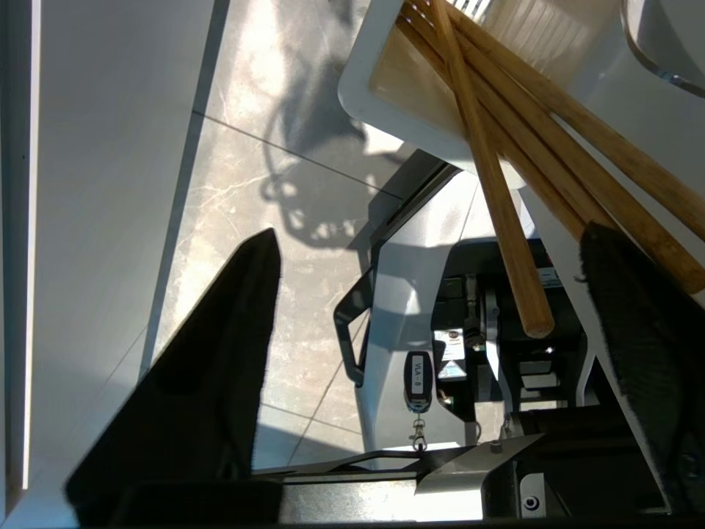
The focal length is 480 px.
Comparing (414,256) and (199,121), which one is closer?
(414,256)

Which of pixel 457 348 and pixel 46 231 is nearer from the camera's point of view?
pixel 46 231

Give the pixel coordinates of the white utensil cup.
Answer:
[362,88]

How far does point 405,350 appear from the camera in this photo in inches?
26.38

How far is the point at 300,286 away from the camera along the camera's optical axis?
0.948 metres

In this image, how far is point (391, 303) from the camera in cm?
64.0

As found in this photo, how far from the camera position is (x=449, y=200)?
591 mm

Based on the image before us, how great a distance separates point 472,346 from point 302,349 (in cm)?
43.6

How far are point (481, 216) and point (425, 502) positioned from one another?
35.7cm

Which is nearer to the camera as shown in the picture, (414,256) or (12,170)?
(12,170)

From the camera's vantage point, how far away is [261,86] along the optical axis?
793 millimetres

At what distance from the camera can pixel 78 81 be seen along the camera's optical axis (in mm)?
392

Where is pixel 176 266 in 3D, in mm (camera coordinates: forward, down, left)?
(969, 4, 343)

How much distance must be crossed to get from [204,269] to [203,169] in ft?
0.672

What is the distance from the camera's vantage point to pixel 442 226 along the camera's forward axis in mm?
611

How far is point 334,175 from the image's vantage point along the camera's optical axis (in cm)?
82.8

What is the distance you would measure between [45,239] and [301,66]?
18.75 inches

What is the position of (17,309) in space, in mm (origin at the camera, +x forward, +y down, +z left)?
(435, 39, 286)
